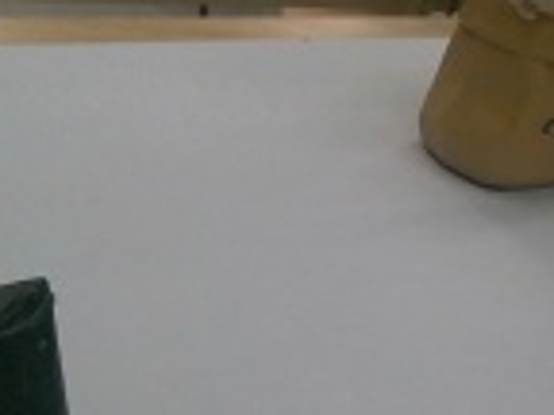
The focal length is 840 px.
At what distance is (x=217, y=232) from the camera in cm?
29.7

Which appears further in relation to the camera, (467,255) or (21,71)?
(21,71)

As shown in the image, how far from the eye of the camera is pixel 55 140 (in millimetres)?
338

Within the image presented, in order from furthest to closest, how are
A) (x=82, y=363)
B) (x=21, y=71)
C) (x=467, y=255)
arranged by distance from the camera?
(x=21, y=71) > (x=467, y=255) > (x=82, y=363)

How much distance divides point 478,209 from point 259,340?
0.140m

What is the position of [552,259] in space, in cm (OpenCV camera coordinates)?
(10.8, 2.0, 31.6)

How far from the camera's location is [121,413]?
21.1 centimetres

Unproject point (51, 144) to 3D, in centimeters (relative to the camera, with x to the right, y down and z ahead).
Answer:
(-8.4, -2.3, 33.6)

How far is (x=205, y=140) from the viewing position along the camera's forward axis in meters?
0.362

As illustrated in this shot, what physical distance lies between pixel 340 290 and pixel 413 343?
0.109 feet

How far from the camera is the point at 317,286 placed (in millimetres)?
275

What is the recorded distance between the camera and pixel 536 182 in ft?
1.193

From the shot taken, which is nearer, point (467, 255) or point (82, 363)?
point (82, 363)

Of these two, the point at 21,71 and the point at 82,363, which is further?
the point at 21,71

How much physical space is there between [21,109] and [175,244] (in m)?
0.112

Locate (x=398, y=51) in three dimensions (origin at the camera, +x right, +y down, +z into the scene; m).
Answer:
(0.076, -0.095, 0.523)

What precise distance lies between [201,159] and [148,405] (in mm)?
149

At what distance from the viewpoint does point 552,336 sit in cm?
26.8

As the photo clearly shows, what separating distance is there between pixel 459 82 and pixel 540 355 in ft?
0.476

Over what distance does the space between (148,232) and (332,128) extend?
0.134 metres

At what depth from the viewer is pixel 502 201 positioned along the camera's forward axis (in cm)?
35.4

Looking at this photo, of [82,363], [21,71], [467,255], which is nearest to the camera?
[82,363]

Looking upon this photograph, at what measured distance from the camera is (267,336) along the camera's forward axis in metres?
0.247
